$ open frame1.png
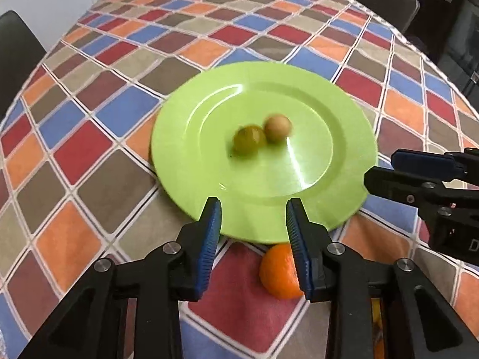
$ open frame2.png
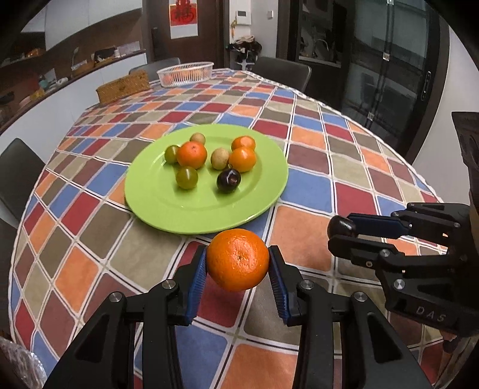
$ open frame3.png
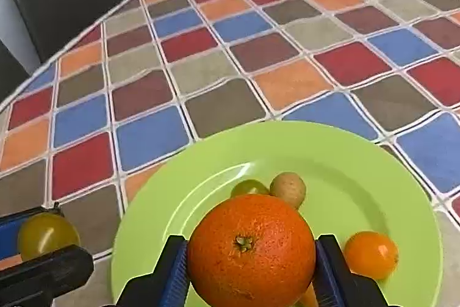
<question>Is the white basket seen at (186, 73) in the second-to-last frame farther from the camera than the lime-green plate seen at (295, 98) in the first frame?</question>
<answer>Yes.</answer>
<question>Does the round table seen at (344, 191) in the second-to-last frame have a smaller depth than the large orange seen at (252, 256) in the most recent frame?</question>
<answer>No.</answer>
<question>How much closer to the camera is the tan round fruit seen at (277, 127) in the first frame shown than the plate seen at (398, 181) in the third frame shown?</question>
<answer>3.6 centimeters.</answer>
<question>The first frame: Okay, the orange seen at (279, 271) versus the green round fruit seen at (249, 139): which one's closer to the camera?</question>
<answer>The orange.</answer>
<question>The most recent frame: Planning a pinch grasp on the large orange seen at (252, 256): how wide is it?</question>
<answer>4.1 centimeters.</answer>
